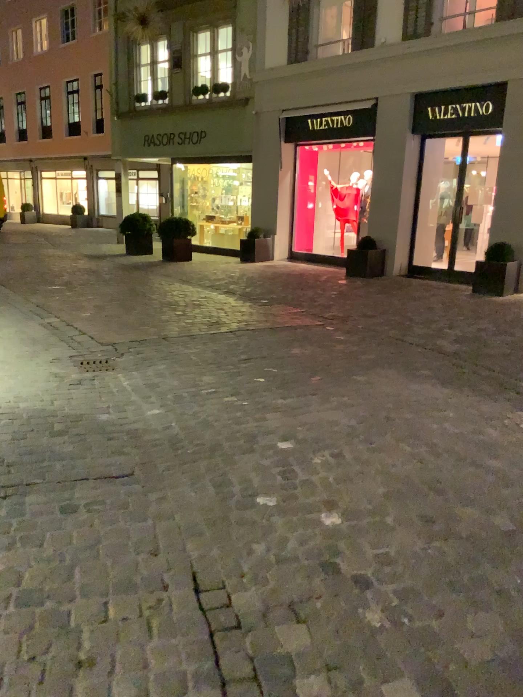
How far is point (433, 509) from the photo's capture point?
2494 millimetres

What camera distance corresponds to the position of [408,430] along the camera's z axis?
11.0 ft

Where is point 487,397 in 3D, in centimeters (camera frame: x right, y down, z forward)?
(158, 39, 400)

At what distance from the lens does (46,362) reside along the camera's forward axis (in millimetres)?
4457

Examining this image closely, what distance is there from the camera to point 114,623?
1786 mm

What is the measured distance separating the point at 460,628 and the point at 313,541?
0.62 meters

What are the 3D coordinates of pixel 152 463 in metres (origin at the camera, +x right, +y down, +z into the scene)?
(-0.54, 0.61, 2.87)

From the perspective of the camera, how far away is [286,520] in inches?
94.5

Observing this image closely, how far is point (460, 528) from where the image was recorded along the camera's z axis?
7.73ft

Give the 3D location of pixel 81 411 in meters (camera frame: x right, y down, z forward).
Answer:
(-1.09, 0.43, 3.49)

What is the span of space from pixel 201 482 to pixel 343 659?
1179mm

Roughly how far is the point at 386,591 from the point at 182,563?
73 centimetres

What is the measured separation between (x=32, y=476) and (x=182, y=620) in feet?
3.90

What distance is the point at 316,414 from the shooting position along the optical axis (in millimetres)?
3568

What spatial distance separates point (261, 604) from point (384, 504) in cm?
84

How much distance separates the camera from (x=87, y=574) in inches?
78.9

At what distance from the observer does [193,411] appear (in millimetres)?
3572

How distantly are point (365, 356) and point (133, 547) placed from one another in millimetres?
3129

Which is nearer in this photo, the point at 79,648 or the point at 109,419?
the point at 79,648
